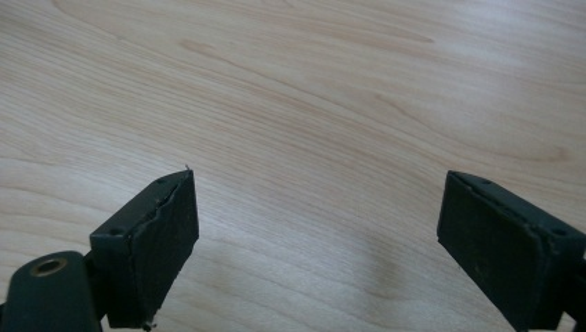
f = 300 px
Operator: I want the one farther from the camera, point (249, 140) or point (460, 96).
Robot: point (460, 96)
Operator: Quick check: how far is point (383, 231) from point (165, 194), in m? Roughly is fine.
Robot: approximately 0.09 metres
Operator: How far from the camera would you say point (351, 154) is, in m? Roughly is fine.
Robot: approximately 0.15 metres
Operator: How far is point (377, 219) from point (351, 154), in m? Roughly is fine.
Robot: approximately 0.03 metres
